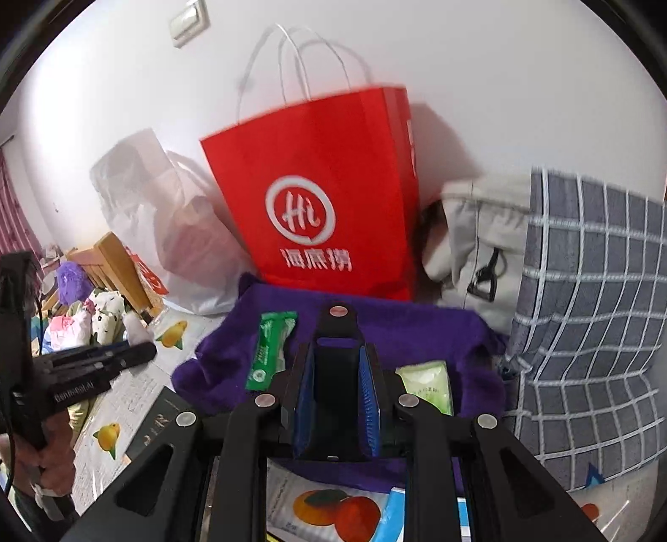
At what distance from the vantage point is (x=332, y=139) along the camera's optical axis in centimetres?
21.9

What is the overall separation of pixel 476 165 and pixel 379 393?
32.7 cm

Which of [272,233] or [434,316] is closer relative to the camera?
[434,316]

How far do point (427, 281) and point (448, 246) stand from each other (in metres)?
0.065

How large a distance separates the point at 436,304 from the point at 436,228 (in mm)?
96

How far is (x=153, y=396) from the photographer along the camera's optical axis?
11.90 inches

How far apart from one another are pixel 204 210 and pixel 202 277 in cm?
11.5

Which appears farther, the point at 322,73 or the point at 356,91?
the point at 322,73

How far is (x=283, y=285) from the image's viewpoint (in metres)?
0.383

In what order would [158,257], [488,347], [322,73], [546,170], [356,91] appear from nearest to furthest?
1. [546,170]
2. [356,91]
3. [488,347]
4. [322,73]
5. [158,257]

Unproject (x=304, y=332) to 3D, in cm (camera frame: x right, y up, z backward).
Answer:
(-4.0, -8.3, -34.5)

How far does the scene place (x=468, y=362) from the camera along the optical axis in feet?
0.715

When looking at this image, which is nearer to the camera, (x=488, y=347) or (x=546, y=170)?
(x=546, y=170)

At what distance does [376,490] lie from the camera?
16.5cm

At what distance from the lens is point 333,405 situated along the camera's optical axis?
0.101 metres

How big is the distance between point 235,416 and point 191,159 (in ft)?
1.701

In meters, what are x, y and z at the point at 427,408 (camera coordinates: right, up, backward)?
(0.030, -0.043, -0.070)

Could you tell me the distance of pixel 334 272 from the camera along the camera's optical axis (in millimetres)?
324

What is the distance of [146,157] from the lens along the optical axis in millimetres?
254

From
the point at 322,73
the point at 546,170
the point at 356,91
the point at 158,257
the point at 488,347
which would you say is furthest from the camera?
the point at 158,257

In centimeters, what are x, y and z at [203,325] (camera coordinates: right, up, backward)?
(-22.6, -9.2, -40.5)

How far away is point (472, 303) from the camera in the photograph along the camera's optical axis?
26.5 centimetres

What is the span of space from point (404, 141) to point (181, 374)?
1.261 feet
